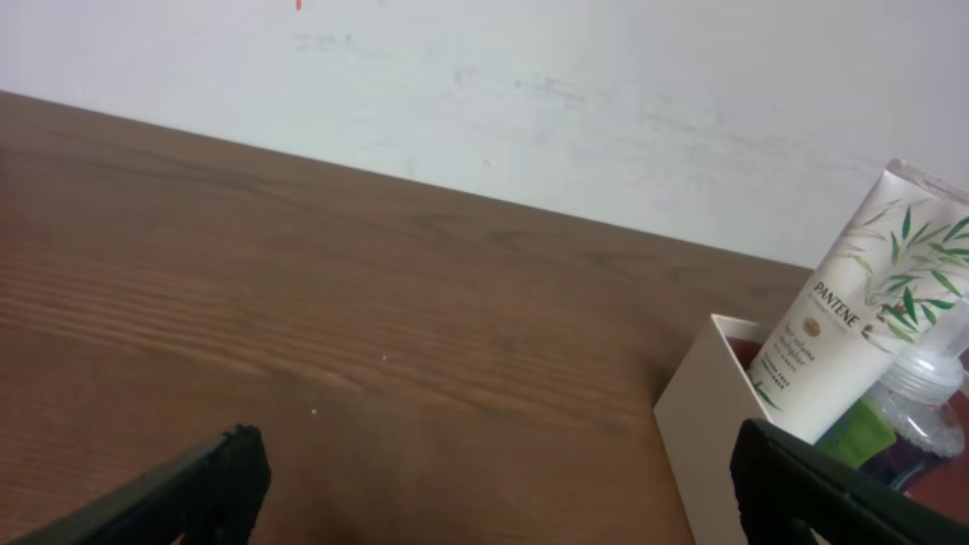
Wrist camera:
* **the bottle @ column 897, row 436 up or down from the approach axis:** down
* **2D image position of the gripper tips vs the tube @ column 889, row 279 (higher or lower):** lower
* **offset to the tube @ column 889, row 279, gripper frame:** right 18.7 centimeters, then down 3.0 centimeters, then forward 13.2 centimeters
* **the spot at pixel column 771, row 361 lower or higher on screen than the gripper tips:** higher
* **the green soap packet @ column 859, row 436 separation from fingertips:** 27.3 centimeters
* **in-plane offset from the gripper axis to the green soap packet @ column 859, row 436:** right 20.4 centimeters, then down 12.6 centimeters
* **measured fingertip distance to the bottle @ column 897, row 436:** 27.2 centimeters
